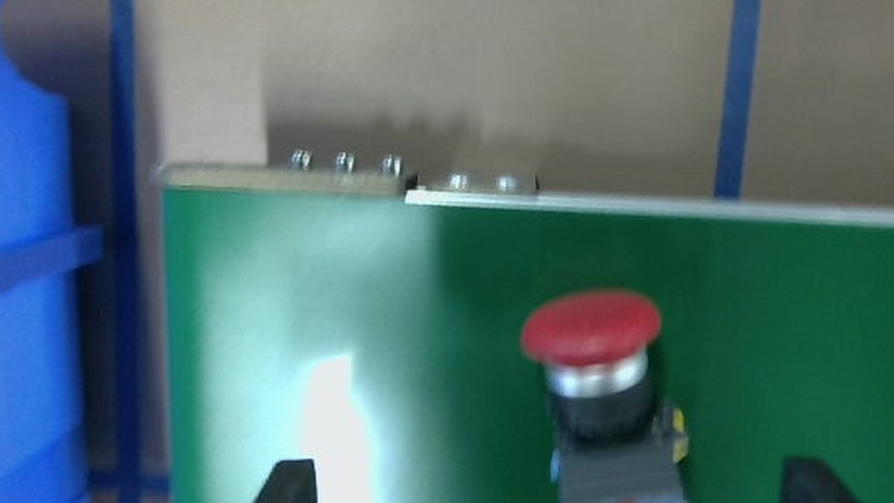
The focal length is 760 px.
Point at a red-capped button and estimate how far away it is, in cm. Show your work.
Pixel: (588, 328)
Opposite edges: (524, 328), (659, 328)
Apparent span = 659 - 524 = 135 px
Real span ≈ 4.1 cm
Depth = focal length * real span / apparent span = 760 * 4.1 / 135 = 23.1 cm
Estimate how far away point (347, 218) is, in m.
0.23
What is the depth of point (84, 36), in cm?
30.4
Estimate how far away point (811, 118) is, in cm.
29.2
